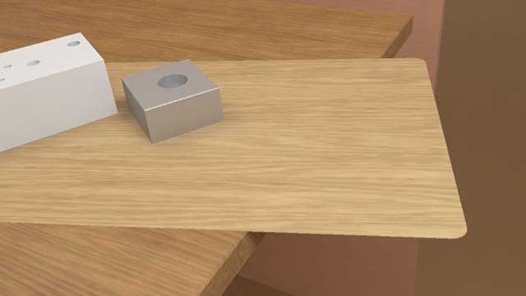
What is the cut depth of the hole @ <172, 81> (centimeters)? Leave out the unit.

1.1

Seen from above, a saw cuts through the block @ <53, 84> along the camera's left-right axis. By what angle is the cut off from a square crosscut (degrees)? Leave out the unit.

63

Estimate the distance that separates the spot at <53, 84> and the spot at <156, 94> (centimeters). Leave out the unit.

10.6

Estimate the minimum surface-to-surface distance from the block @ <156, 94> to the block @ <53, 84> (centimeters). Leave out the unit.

1.3

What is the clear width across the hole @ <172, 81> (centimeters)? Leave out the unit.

3.2

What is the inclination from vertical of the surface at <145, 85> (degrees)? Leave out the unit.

90

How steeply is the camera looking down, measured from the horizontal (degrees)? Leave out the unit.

34

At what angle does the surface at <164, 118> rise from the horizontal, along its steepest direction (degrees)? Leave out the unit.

90

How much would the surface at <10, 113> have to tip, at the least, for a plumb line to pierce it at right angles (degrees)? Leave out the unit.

90

